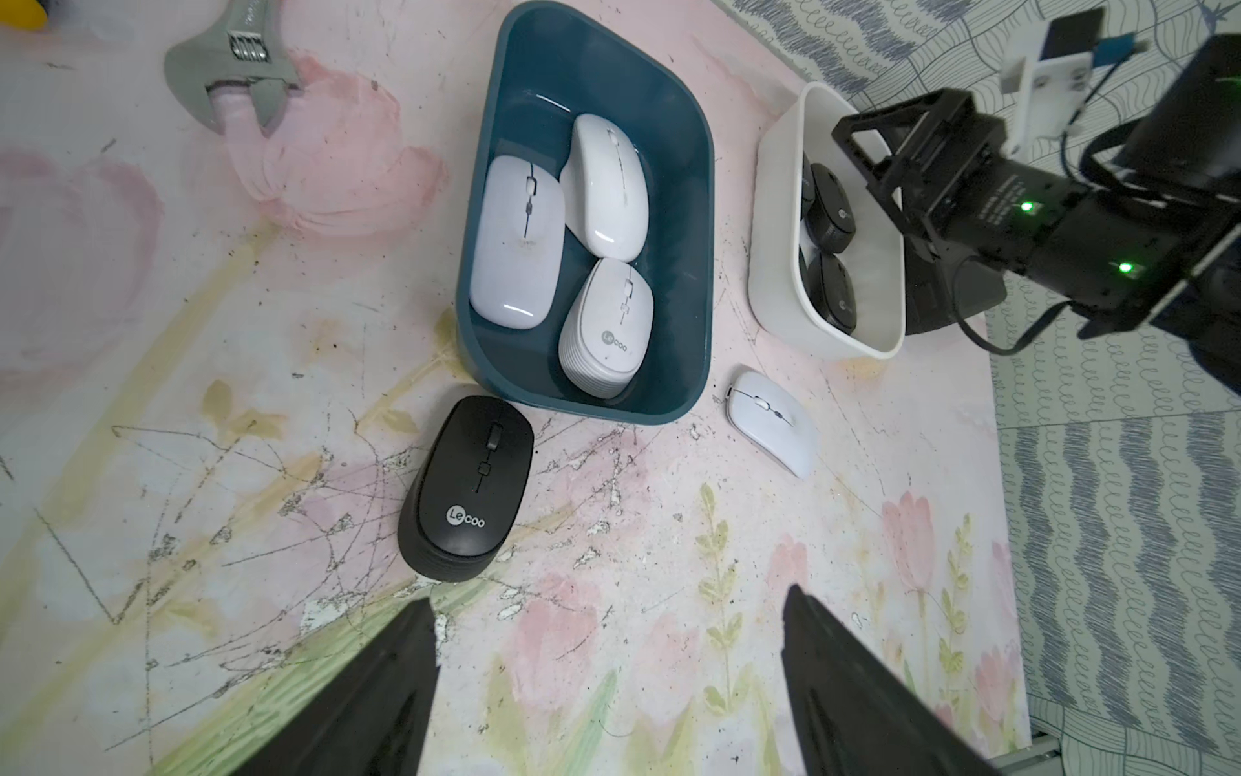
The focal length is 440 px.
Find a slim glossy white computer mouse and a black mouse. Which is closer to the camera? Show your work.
Slim glossy white computer mouse: pixel (769, 416), depth ~ 37.1 cm
Black mouse: pixel (459, 513), depth ~ 23.1 cm
Comparison: 23.1 < 37.1
Closer: black mouse
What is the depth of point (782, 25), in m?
0.517
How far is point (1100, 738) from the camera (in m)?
0.555
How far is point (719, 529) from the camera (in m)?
0.355
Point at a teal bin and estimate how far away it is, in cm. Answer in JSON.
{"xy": [566, 71], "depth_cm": 31.2}
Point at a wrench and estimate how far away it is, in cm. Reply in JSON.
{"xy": [234, 55], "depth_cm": 23.1}
